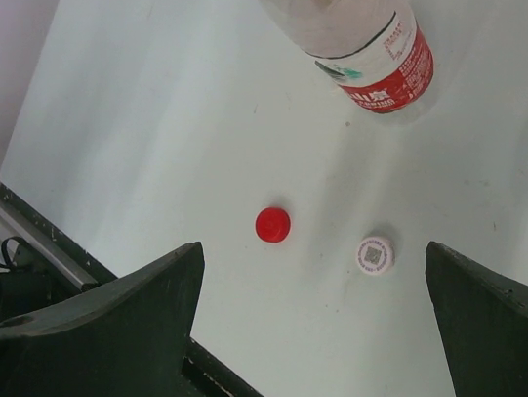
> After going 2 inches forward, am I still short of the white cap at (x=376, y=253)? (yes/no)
Yes.
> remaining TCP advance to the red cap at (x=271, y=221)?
0.123 metres.
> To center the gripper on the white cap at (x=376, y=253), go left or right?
Right.
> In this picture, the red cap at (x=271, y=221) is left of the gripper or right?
Left.
